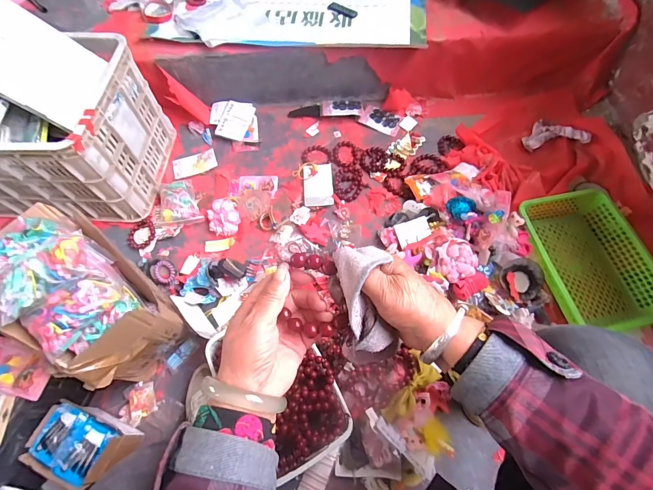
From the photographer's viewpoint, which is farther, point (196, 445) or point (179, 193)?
point (179, 193)

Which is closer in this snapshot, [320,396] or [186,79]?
[320,396]

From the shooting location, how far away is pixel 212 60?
3.283 feet

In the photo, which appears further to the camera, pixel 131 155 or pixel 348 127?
pixel 348 127

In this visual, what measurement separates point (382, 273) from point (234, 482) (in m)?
0.195

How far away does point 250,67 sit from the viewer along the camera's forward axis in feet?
3.401

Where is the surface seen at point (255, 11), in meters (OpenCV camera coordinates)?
(-0.213, -0.699, 1.057)

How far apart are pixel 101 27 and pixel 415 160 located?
103.1cm

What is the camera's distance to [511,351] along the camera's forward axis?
28.1cm

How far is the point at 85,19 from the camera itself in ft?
3.547

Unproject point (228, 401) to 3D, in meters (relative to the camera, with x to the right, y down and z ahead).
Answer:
(-0.080, 0.127, 0.287)

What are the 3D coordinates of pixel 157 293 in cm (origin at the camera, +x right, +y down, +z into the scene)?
(-38.7, 11.1, 80.8)

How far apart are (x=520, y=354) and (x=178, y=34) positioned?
3.830ft

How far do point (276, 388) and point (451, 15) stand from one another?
1129mm

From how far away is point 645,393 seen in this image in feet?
1.004

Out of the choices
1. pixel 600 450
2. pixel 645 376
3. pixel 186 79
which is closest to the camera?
pixel 600 450

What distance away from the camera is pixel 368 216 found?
95.9 centimetres

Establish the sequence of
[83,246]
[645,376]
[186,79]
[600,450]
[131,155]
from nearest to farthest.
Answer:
1. [600,450]
2. [645,376]
3. [83,246]
4. [131,155]
5. [186,79]

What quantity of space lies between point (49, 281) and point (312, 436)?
498 millimetres

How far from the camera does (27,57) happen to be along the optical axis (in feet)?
2.498

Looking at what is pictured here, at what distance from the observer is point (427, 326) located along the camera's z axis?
0.977 feet

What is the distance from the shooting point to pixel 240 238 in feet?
3.018

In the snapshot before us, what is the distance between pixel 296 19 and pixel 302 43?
10.7 cm
